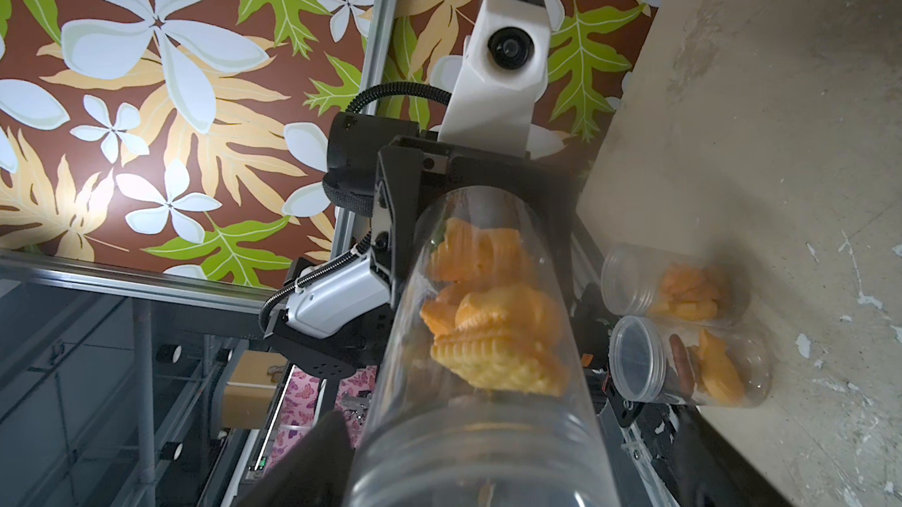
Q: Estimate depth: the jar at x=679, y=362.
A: 13.3 in
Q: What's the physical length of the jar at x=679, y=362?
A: 5.5 in
